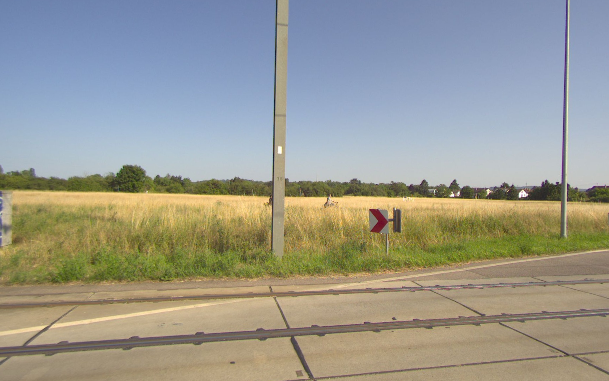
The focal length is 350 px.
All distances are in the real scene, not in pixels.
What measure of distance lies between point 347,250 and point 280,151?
2.44 m

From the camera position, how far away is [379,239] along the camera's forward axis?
9.27 m

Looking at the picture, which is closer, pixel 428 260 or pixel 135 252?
pixel 135 252

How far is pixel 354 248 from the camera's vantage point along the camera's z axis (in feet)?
24.5

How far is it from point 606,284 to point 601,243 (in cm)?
596

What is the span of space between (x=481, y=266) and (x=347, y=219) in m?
3.58

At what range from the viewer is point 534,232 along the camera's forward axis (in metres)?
11.7

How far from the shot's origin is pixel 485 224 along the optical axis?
11.3 metres

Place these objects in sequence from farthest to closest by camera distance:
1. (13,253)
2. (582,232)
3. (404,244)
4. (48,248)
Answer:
1. (582,232)
2. (404,244)
3. (48,248)
4. (13,253)

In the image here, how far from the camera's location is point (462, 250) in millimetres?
8297

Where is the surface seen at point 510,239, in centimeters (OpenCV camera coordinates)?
(588, 135, 987)

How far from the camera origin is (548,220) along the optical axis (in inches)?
513

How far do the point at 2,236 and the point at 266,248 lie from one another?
5615 mm

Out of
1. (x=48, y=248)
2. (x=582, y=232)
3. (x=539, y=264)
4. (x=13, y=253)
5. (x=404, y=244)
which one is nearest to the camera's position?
(x=13, y=253)

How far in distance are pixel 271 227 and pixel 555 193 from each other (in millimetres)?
10032

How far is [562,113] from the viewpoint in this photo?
457 inches

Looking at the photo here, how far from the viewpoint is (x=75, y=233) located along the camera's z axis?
8168 millimetres

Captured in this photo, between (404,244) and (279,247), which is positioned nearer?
(279,247)

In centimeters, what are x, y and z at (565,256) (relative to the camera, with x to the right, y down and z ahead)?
(647, 159, 860)

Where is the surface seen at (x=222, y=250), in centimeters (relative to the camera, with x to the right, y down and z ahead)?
(-170, 120, 718)

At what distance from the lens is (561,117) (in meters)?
11.7

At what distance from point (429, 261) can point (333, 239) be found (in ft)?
7.27

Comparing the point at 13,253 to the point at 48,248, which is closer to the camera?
the point at 13,253
